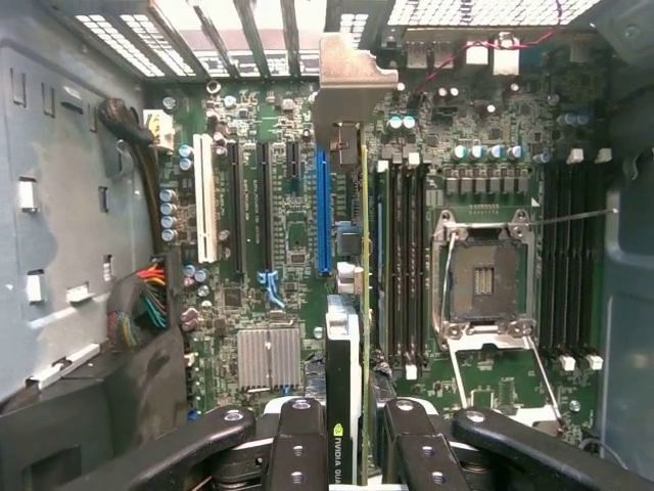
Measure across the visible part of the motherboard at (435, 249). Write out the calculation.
True size ~ 30.4 cm
Edge pixels: (182, 259), (601, 243)
Apparent size = sqrt((601 - 182)**2 + (259 - 243)**2) = 419 px
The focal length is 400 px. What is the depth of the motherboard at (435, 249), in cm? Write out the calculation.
Distance from the camera = focal length * true size / apparent size = 400 * 30.4 / 419 = 29.0 cm
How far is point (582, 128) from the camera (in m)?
0.286
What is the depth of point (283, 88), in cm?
27.8
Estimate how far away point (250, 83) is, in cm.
27.7
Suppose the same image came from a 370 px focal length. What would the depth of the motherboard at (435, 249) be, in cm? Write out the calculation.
Distance from the camera = focal length * true size / apparent size = 370 * 30.4 / 419 = 26.8 cm
